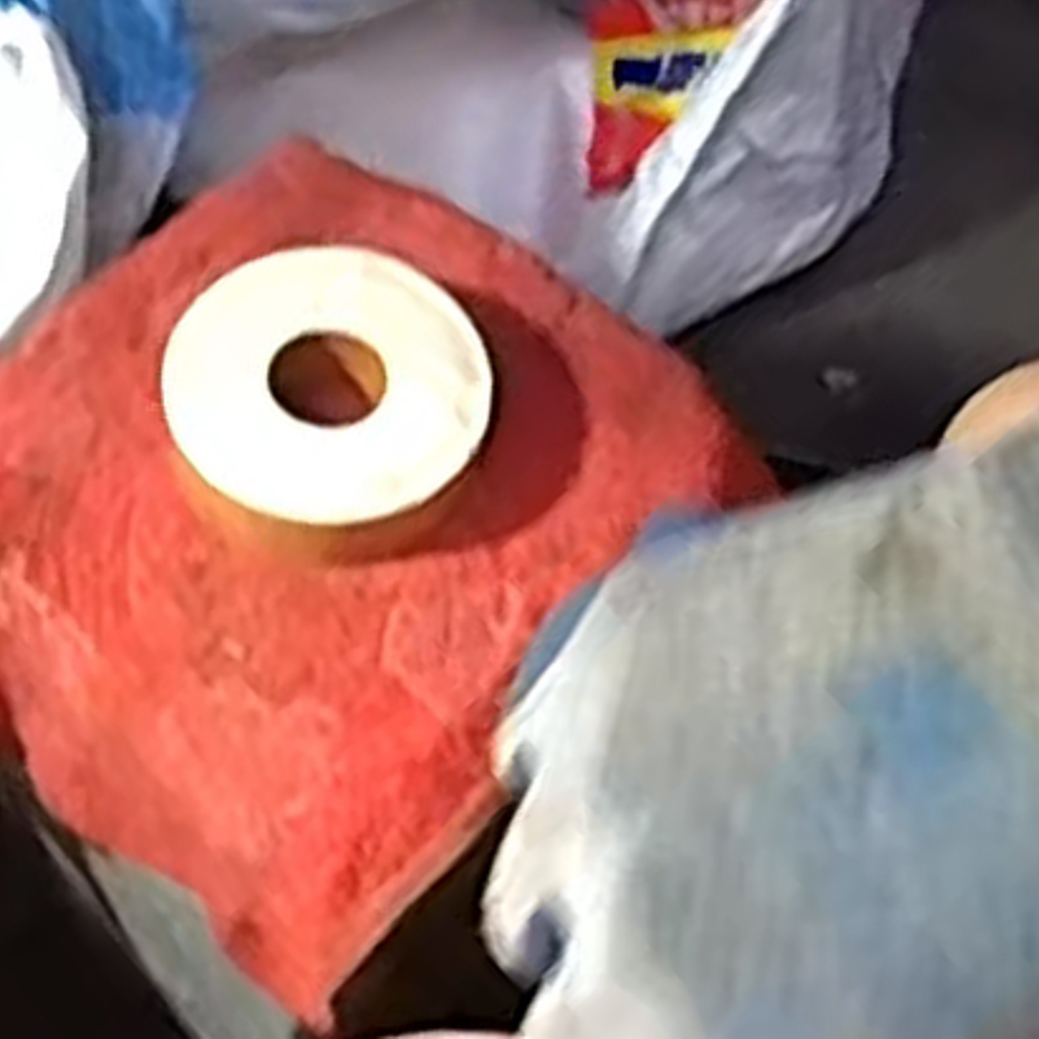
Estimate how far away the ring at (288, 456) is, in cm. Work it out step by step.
Edges: (160, 401), (493, 401)
Actual size ≈ 10.4 cm
Size in the image = 493 - 160 = 333 px
Focal length ≈ 1850 px
Depth = focal length · actual size / size in the image = 1850 · 10.4 / 333 = 57.8 cm
